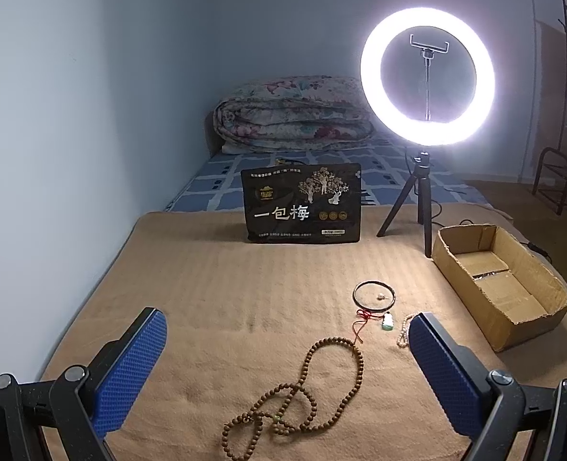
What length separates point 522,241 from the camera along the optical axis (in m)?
0.552

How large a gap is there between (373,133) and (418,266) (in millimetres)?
890

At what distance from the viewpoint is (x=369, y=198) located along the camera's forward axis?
813 mm

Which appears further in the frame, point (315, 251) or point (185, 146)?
point (185, 146)

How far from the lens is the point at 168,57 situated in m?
0.791

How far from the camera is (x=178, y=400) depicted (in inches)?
11.94

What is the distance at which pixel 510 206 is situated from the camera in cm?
142.4

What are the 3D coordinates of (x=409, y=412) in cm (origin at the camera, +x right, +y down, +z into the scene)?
(14.6, 21.2, 27.2)

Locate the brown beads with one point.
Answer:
(298, 398)

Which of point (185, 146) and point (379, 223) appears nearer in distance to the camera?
point (379, 223)

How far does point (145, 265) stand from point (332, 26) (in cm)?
152.7

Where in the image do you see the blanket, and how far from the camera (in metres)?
[211, 289], 0.488 metres

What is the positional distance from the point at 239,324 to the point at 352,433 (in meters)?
0.227

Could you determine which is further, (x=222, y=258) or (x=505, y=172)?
(x=505, y=172)

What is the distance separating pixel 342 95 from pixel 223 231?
0.832 meters

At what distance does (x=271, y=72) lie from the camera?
4.826 feet

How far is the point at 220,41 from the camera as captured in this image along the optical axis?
53.95 inches

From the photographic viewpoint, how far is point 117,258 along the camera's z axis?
565 mm

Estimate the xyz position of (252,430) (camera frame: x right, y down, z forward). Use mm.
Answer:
(-35, 223, 272)
